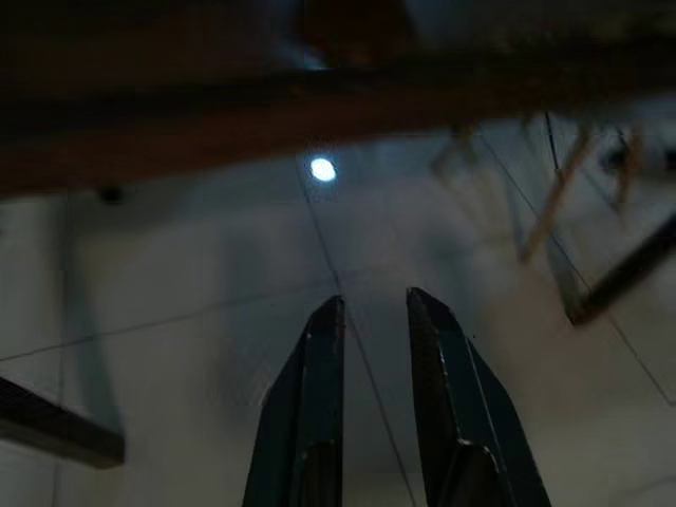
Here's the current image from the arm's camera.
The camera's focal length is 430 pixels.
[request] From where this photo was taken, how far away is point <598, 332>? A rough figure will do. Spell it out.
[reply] nine hundred forty-four millimetres
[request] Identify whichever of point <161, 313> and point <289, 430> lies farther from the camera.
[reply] point <161, 313>
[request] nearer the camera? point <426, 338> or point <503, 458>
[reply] point <503, 458>
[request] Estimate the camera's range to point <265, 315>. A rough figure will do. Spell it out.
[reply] nine hundred six millimetres
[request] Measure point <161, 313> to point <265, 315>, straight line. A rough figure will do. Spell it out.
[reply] two hundred eighteen millimetres
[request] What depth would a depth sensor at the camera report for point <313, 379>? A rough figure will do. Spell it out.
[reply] seventy-eight millimetres
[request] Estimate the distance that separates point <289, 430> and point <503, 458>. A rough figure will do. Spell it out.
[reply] thirty-four millimetres
